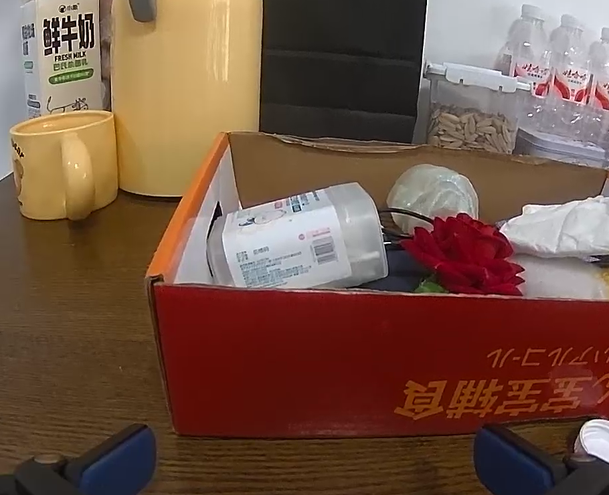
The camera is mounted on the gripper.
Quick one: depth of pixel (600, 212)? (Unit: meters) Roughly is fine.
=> Somewhere near 0.23 meters.
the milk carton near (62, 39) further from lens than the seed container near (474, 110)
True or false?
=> false
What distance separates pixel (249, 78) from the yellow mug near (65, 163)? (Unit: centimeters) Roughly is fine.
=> It comes to 18 centimeters.
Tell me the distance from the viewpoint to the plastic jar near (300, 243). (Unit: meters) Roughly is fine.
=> The depth is 0.23 meters.
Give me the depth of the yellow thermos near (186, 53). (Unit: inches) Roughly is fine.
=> The yellow thermos near (186, 53) sits about 15 inches away.
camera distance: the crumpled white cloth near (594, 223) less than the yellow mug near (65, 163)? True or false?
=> true
